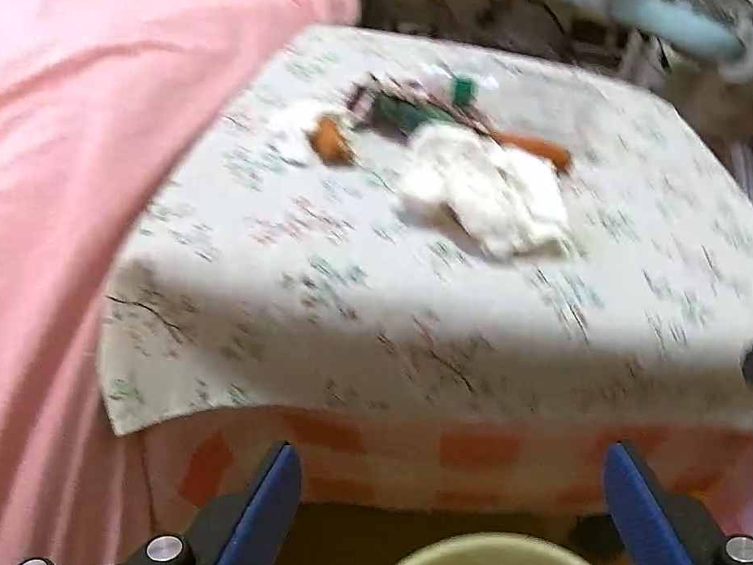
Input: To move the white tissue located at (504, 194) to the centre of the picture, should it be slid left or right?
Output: left
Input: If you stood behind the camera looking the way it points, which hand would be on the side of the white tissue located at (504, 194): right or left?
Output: right
